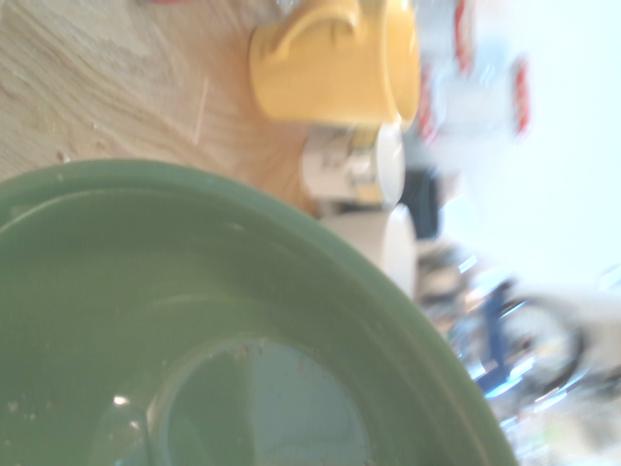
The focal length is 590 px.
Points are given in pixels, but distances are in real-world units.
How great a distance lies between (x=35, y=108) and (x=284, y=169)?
238 mm

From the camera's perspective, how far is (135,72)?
0.340 meters

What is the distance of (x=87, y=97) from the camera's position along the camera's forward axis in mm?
310

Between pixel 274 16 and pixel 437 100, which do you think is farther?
pixel 437 100

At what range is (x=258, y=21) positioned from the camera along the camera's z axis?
45.8 centimetres

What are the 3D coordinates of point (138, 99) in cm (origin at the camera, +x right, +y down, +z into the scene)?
(-10.1, -7.4, 34.3)

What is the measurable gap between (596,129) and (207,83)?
54.3 cm

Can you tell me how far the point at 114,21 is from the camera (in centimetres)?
32.6

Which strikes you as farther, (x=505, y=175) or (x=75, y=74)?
(x=505, y=175)

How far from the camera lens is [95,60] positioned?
12.38 inches

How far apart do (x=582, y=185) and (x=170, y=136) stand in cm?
60.6

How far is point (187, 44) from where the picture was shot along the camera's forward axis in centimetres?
38.3

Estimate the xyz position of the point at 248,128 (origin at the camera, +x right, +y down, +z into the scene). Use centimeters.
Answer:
(-4.8, -7.5, 44.7)

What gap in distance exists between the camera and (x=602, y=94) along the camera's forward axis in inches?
28.24

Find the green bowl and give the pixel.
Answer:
(194, 290)

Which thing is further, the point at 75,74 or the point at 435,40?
the point at 435,40

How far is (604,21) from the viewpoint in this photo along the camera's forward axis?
2.224 ft

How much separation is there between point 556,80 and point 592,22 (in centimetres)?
7.4
